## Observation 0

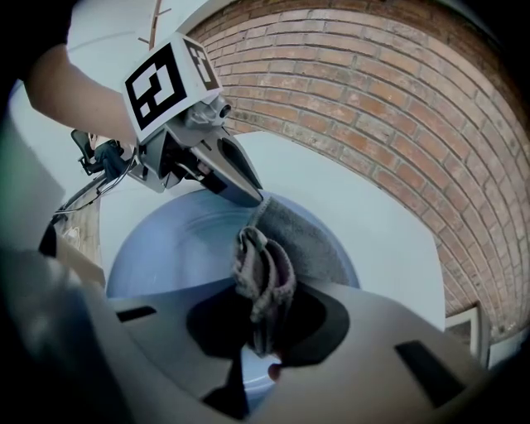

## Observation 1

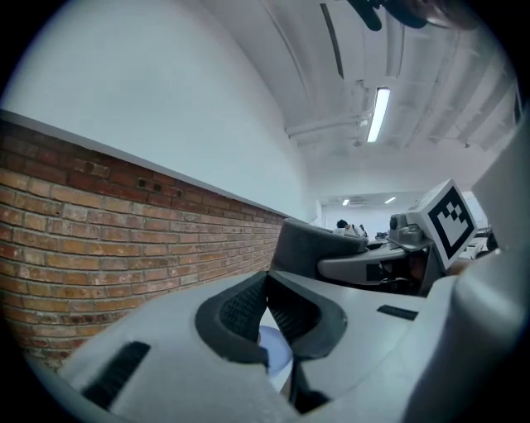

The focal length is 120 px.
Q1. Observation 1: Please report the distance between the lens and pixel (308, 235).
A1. The distance between the lens and pixel (308, 235) is 13.9cm.

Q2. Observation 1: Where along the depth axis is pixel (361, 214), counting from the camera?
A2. The camera depth at pixel (361, 214) is 423.1cm.

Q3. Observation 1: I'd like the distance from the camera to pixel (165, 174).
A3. Along the camera's viewing axis, pixel (165, 174) is 46.9cm out.

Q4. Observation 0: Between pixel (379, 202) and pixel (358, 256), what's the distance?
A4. Between pixel (379, 202) and pixel (358, 256), the distance is 22.6cm.

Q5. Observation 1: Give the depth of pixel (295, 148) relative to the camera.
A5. Along the camera's viewing axis, pixel (295, 148) is 224.2cm out.

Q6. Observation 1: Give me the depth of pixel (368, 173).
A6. Judging by eye, pixel (368, 173) is 257.8cm from the camera.

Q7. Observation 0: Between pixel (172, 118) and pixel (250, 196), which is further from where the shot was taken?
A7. Between pixel (250, 196) and pixel (172, 118), the one lying at greater depth is pixel (250, 196).

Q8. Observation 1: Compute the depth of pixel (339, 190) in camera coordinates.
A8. The estimated depth of pixel (339, 190) from the camera is 289.7cm.

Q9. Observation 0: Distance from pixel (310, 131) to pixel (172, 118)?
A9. Pixel (172, 118) and pixel (310, 131) are 45.3cm apart.

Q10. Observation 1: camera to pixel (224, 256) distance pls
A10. The estimated depth of pixel (224, 256) from the camera is 83.5cm.

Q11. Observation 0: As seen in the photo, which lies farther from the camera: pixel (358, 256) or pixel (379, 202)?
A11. Comparing how far pixel (358, 256) and pixel (379, 202) are from the camera, the farther is pixel (379, 202).

